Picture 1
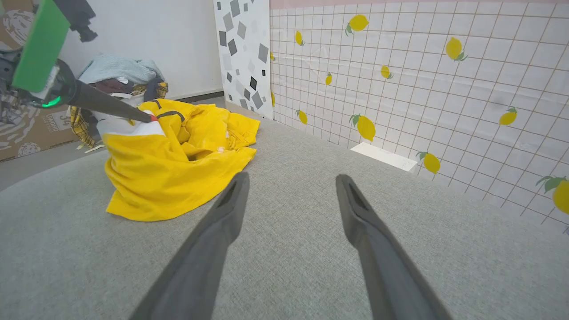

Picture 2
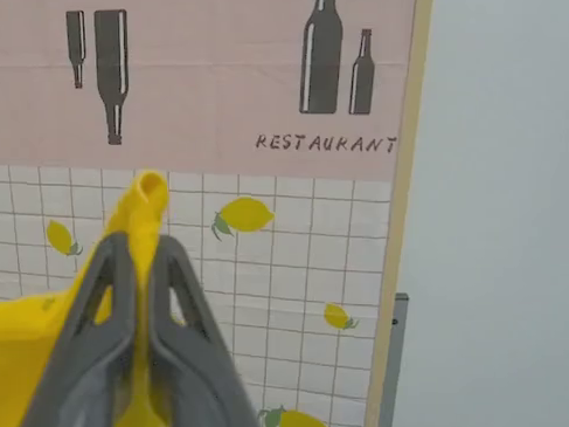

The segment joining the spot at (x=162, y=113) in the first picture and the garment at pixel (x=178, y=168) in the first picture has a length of 13.0 centimeters.
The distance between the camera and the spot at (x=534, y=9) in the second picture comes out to 89.6 centimeters.
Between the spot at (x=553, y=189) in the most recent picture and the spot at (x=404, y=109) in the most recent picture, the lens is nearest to the spot at (x=404, y=109) in the most recent picture.
